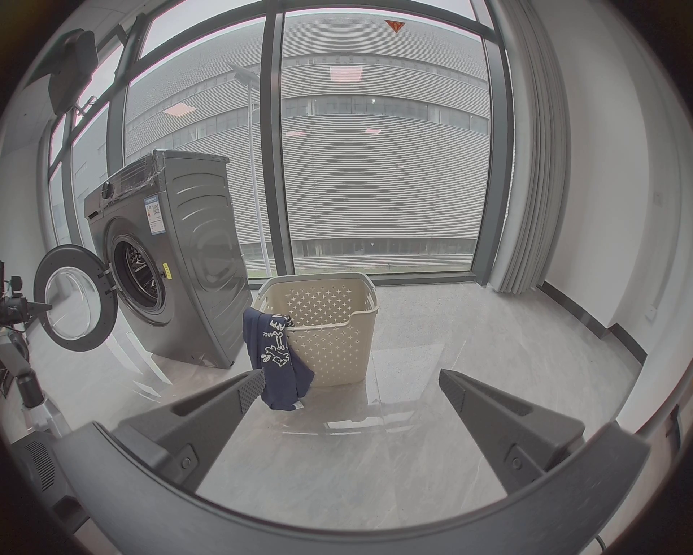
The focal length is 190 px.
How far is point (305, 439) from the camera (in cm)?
45.9
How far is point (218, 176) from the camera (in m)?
0.606
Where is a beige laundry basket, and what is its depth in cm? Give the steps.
Position in the image: (333, 309)
Edges: (313, 274), (321, 386)
Size in pixels = sqrt((321 - 313)**2 + (386 - 274)**2) = 112 px
True size ~ 41.5 cm
Distance from the camera = focal length * true size / size in pixels = 190 * 41.5 / 112 = 70.4 cm
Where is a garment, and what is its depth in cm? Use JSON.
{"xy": [287, 376], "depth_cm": 48.1}
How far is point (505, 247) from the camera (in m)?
1.056
